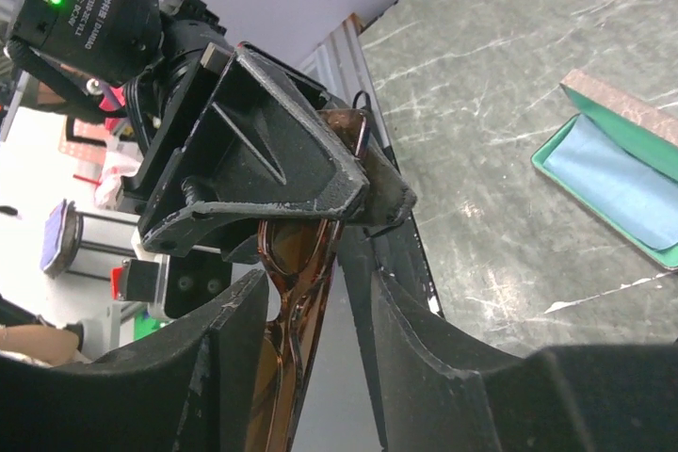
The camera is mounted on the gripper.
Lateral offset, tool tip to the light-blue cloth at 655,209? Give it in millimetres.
right by 287 mm
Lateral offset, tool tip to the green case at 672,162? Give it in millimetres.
right by 272 mm
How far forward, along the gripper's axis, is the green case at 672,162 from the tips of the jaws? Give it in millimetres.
160 mm
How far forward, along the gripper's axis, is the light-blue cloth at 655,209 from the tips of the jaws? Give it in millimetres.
156 mm
